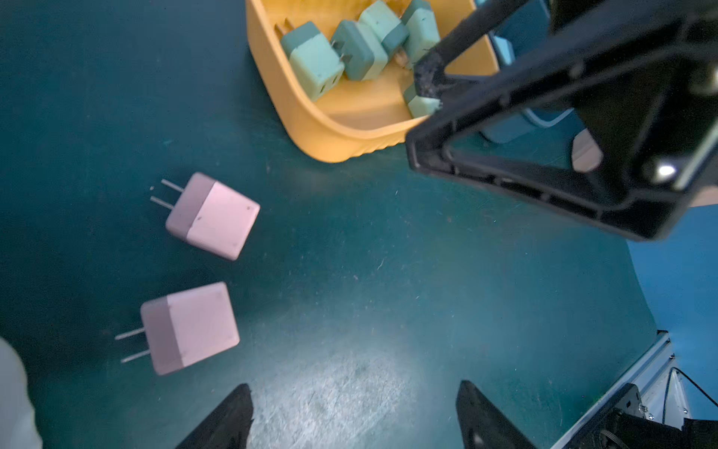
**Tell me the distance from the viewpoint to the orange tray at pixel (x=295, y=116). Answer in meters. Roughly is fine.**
0.18 meters.

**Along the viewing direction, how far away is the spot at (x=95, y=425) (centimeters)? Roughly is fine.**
14 centimeters or so.

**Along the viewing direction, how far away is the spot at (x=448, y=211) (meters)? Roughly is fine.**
0.29 meters from the camera.

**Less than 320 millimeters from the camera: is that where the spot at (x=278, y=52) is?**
Yes.

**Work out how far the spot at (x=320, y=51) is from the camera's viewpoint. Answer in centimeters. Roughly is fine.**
Its depth is about 21 centimeters.

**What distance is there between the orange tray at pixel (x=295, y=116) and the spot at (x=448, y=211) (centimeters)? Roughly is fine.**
Somewhere around 19 centimeters.

